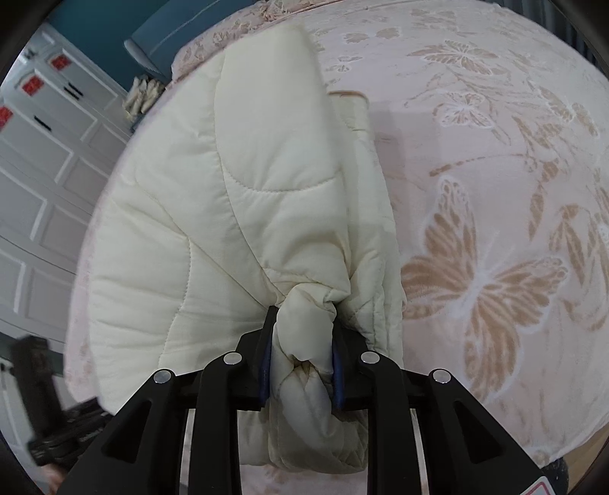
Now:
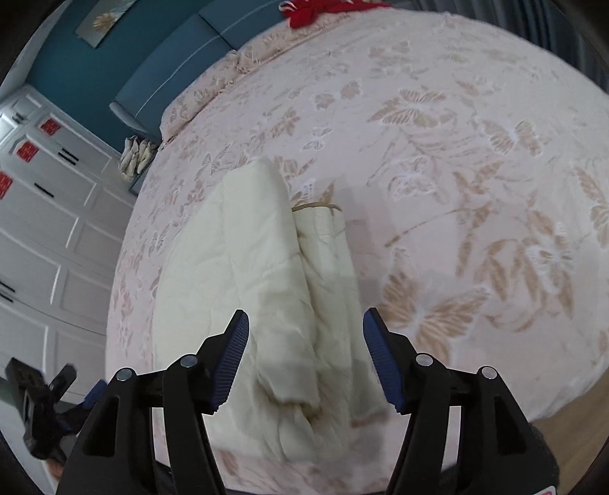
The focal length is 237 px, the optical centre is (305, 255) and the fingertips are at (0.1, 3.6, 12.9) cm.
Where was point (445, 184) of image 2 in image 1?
[505, 125]
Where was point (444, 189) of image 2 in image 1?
[504, 130]
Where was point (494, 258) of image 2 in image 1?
[569, 224]
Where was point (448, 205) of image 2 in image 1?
[511, 147]
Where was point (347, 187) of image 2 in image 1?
[378, 107]
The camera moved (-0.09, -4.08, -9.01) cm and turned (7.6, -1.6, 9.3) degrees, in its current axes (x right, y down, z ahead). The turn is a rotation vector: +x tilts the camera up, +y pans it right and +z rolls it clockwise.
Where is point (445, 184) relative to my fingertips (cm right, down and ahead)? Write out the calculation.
Same point in image 1: (505, 125)
Lens distortion: too large to triangulate
Depth ≈ 22.4 cm
Right of the camera ≈ 15.8 cm
Down from the camera ≈ -8.0 cm
Offset = (right, down, depth) − fingertips = (15.8, -8.0, 22.4) − (0.1, 3.6, 12.9) = (15.7, -11.6, 9.5) cm
Between the fingers? no
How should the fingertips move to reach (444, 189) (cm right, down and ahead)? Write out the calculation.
Same point in image 1: (504, 130)
Lens distortion: too large to triangulate
Depth ≈ 22.3 cm
Right of the camera ≈ 15.4 cm
Down from the camera ≈ -7.3 cm
Offset = (right, down, depth) − fingertips = (15.4, -7.3, 22.3) − (0.1, 3.6, 12.9) = (15.3, -10.9, 9.4) cm
Between the fingers? no
